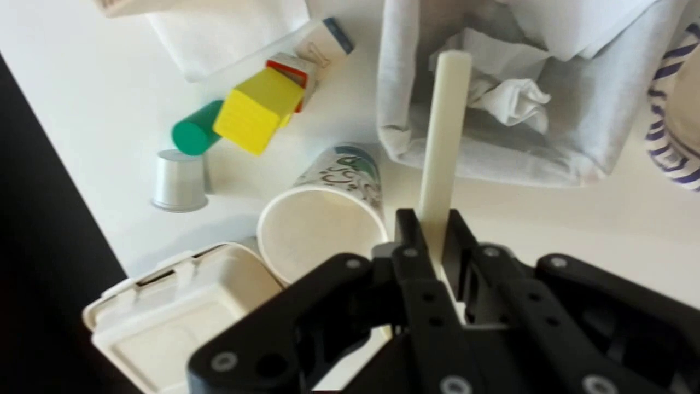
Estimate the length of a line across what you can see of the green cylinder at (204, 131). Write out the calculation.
Real size ≈ 2.9 cm
Edge pixels: (193, 113), (212, 144)
Size in the image = √((212 − 193)² + (144 − 113)²) = 36 px
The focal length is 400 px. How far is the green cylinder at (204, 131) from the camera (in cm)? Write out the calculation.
Depth = focal length × real size / size in the image = 400 × 2.9 / 36 = 32.2 cm
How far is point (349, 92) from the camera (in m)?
0.334
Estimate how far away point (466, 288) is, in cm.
13.5
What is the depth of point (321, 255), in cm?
32.5
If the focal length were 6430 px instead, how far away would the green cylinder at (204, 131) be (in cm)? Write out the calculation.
Depth = focal length × real size / size in the image = 6430 × 2.9 / 36 = 518.0 cm
